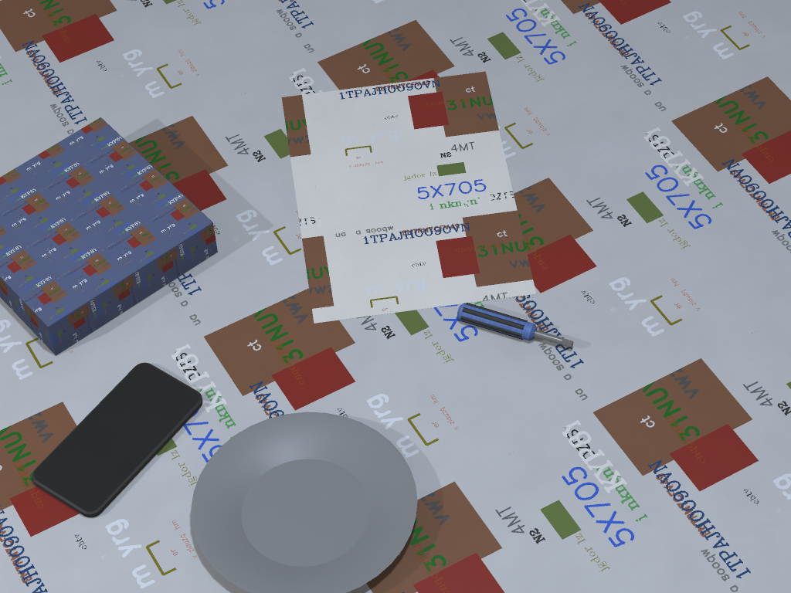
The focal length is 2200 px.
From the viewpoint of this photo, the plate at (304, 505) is 1.92 m away.
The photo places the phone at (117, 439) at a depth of 1.97 m.
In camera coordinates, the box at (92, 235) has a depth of 2.07 m.
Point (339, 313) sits 2.06 m from the camera.
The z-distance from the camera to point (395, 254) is 2.10 m.
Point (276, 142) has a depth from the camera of 2.20 m.
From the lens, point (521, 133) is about 2.19 m away.
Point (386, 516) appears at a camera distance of 1.90 m.
